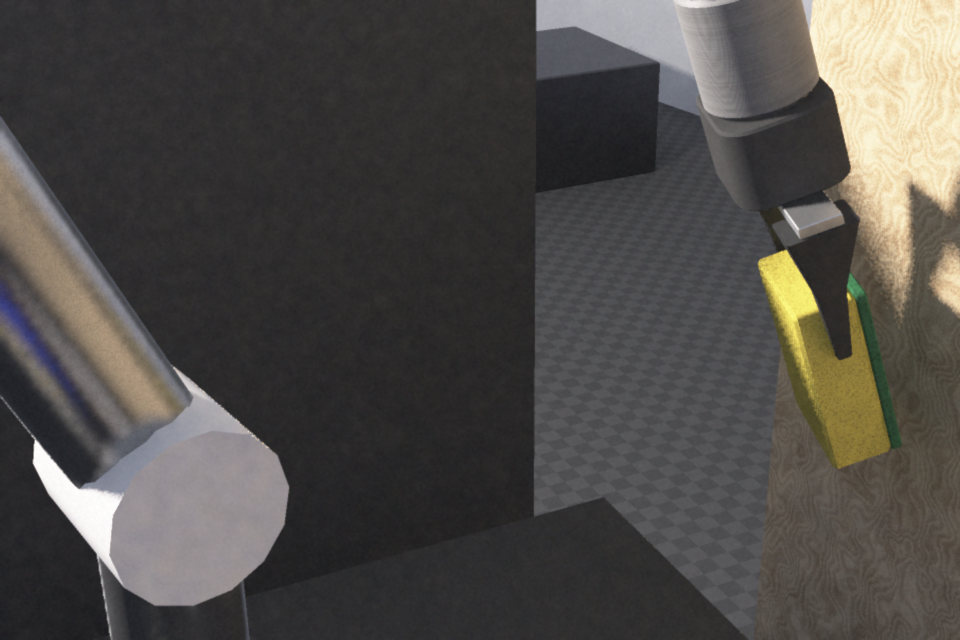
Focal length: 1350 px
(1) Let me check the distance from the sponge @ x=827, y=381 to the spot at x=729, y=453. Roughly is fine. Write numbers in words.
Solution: One thousand five hundred eighty-one millimetres.
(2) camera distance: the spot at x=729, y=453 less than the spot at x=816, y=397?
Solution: No.
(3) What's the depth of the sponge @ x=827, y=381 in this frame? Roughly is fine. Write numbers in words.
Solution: Six hundred ninety-two millimetres.
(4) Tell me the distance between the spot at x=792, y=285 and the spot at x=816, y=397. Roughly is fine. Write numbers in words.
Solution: Fifty-nine millimetres.
